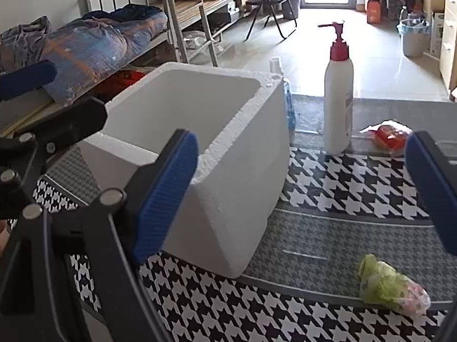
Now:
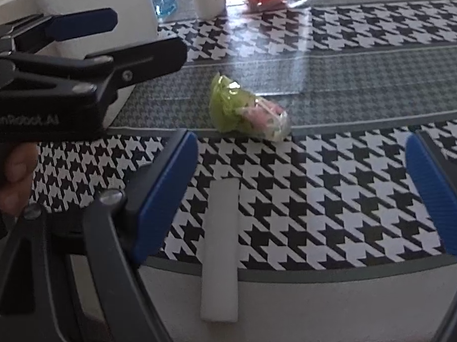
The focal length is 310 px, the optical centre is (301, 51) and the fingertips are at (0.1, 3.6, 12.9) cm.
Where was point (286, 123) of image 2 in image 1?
[428, 305]
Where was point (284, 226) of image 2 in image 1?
out of view
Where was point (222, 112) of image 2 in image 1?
[377, 297]
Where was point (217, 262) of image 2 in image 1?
out of view
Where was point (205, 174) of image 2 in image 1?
[351, 341]
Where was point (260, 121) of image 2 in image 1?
[412, 308]
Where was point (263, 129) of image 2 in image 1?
[411, 313]
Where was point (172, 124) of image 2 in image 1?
[314, 287]
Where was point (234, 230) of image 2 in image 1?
out of view
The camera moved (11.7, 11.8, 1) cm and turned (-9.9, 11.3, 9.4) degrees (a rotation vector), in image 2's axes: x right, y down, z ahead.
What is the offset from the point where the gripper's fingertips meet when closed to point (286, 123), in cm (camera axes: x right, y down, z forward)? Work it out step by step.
Match in image 1: (428, 305)
Lens distortion: too large to triangulate
Depth ~ 23.5 cm
Right of the camera = (x - centre x) * depth / focal length = (286 - 301) * 23.5 / 310 = -1.1 cm
Down from the camera = (y - centre y) * depth / focal length = (123 - 51) * 23.5 / 310 = 5.5 cm
Offset = (right, down, depth) - fingertips = (-1.1, 5.5, 23.5) - (0.1, 3.6, 12.9) = (-1.2, 1.9, 10.6) cm
Between the fingers? no
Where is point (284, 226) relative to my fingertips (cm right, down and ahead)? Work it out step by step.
Match in image 1: out of view, so can't triangulate
Depth ~ 17.9 cm
Right of the camera ~ -1.1 cm
Down from the camera ~ 11.4 cm
Offset = (right, down, depth) - fingertips = (-1.1, 11.4, 17.9) - (0.1, 3.6, 12.9) = (-1.2, 7.8, 5.0) cm
Between the fingers? no
